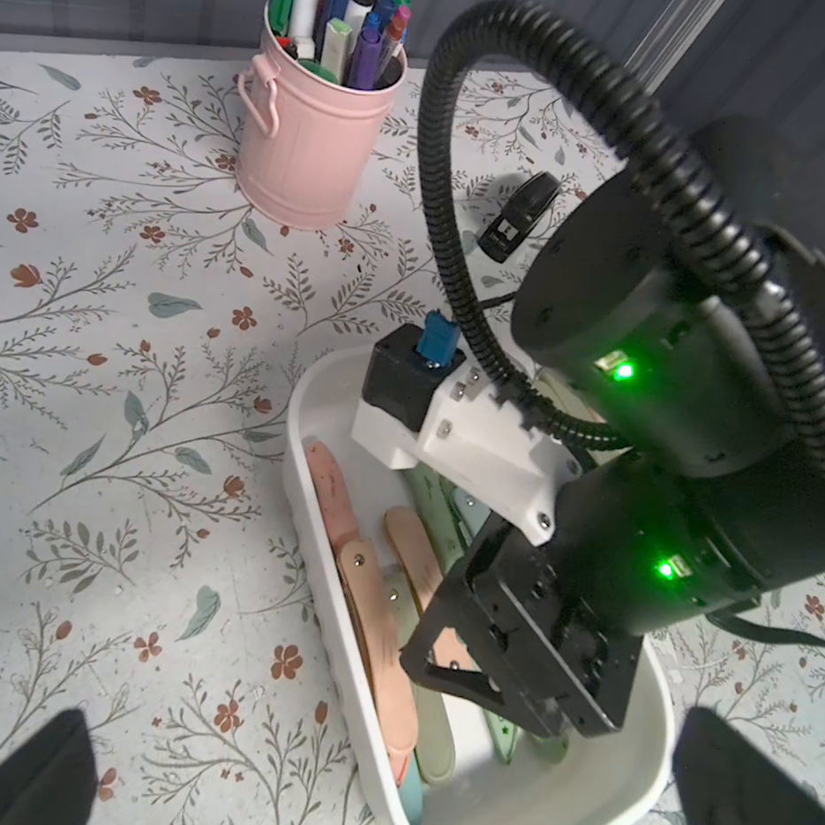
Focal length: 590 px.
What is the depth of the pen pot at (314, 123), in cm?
37.8
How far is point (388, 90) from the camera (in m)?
0.37
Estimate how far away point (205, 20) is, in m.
0.51
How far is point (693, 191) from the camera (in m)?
0.10
